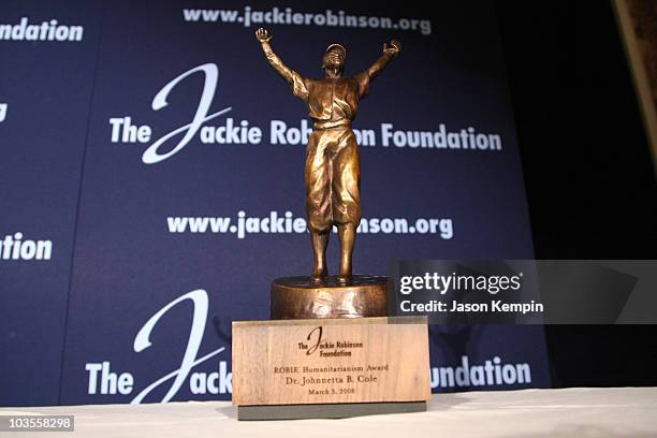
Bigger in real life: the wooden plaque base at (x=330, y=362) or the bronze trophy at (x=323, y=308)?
bronze trophy
